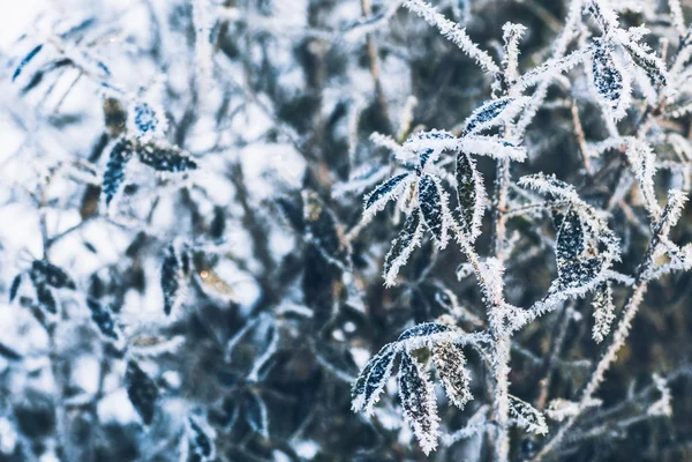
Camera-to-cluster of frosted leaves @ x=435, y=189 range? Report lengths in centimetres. about 37.7 centimeters
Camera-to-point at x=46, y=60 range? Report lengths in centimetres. about 48.9 centimeters
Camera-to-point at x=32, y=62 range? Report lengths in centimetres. about 47.8 centimeters
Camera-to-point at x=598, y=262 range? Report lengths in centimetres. about 41.1 centimeters
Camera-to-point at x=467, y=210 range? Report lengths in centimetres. about 38.2 centimeters
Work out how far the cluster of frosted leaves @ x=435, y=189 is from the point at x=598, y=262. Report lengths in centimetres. about 8.0 centimeters
